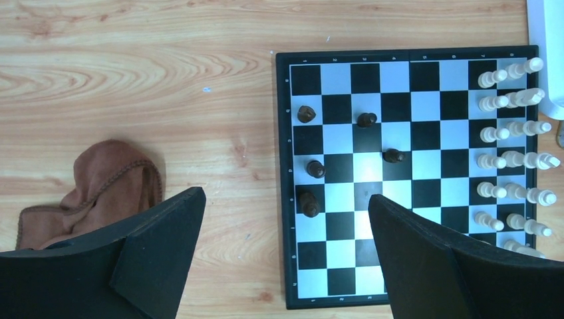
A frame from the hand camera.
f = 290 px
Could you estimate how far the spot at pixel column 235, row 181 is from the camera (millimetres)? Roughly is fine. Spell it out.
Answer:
Three hundred twenty-five millimetres
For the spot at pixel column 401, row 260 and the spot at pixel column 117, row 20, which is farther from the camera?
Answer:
The spot at pixel column 117, row 20
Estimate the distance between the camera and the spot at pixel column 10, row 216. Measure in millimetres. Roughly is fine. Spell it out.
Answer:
Three hundred twenty-two millimetres
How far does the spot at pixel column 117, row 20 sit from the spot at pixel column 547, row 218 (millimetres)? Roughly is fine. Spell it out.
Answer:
Five hundred forty-one millimetres
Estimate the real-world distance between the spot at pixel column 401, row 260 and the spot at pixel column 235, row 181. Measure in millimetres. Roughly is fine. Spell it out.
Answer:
Two hundred forty-one millimetres
